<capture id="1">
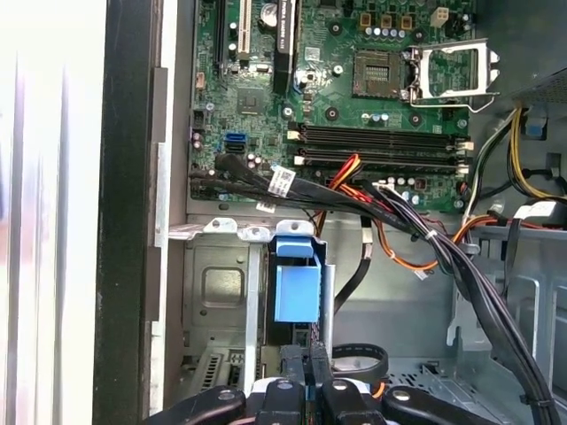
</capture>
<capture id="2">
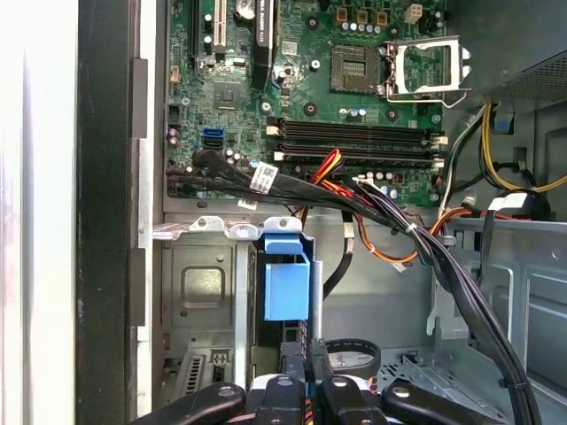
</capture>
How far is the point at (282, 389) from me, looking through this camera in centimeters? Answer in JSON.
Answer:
{"result_cm": 10.6}
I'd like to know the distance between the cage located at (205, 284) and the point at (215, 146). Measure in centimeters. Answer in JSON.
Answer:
{"result_cm": 11.8}
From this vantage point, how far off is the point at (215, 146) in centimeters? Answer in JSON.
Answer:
{"result_cm": 28.8}
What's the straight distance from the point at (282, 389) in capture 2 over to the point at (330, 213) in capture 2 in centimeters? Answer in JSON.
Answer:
{"result_cm": 22.6}
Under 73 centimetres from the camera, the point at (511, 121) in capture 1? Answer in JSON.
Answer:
{"result": true}
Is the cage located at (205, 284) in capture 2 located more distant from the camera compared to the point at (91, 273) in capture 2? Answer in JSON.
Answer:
{"result": true}
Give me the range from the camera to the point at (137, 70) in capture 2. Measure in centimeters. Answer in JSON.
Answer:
{"result_cm": 13.8}
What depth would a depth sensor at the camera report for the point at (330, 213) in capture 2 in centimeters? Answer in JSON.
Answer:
{"result_cm": 32.1}
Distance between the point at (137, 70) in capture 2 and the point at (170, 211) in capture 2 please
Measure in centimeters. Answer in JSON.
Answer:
{"result_cm": 17.0}
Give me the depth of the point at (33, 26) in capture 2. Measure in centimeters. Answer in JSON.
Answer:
{"result_cm": 28.5}
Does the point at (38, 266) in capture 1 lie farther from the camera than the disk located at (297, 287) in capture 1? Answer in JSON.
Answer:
{"result": true}
